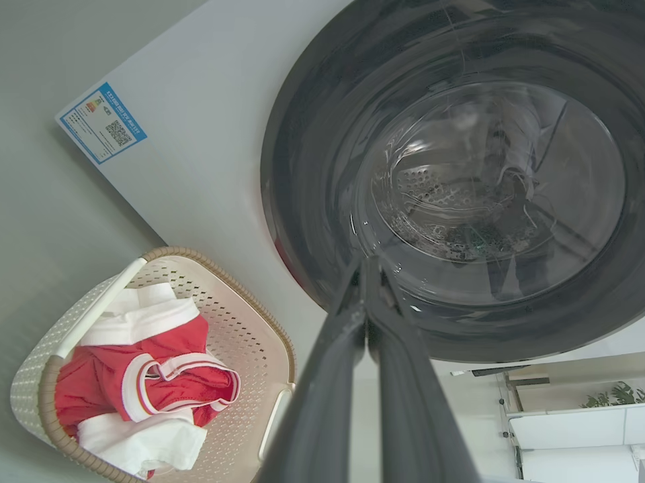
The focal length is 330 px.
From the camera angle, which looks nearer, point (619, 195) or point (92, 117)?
point (619, 195)

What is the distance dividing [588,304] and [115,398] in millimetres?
555

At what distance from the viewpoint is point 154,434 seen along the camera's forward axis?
36.4 centimetres

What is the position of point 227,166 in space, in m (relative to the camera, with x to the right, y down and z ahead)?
(-0.115, -0.091, 0.420)

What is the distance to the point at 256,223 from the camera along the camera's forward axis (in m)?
0.45

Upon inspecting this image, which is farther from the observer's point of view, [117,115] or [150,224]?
[150,224]

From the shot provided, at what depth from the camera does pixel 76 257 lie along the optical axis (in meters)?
0.47

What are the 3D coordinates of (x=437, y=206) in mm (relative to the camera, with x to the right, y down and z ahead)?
(152, -46, 419)

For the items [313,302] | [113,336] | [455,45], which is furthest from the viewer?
[313,302]

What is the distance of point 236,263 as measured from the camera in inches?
20.14

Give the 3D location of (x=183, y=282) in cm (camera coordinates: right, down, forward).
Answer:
(-18.4, 5.5, 45.9)

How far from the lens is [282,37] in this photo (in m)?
0.33

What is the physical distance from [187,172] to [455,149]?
1.105ft

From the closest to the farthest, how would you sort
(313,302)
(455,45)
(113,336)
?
(455,45), (113,336), (313,302)

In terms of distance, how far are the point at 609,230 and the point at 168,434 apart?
545mm

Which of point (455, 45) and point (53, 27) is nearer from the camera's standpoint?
point (455, 45)

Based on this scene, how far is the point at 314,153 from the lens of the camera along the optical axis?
36.4cm

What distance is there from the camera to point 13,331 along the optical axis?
0.39 meters

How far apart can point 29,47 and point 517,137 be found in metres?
0.65

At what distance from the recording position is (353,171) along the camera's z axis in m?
0.38

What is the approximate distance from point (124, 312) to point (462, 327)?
458 mm

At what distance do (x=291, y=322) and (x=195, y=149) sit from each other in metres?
0.30

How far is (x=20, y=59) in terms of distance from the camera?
47.2cm
